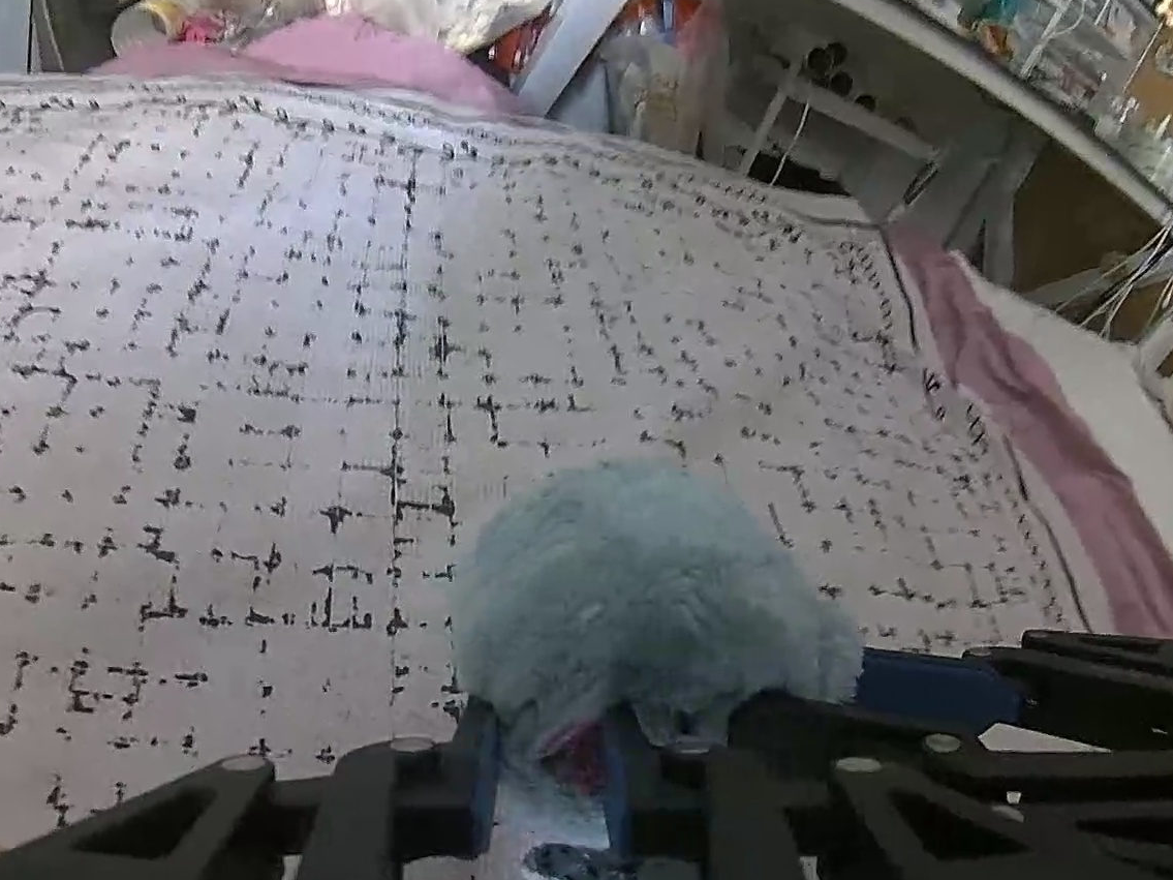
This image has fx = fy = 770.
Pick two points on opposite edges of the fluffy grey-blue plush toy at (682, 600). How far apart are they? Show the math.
Real span ≈ 7.3 cm
Endpoints: (453, 622), (812, 589)
Apparent span = √((812 - 453)² + (622 - 589)²) = 361 px
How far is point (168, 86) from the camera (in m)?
0.42
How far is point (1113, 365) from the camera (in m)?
0.73
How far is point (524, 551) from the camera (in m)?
0.14
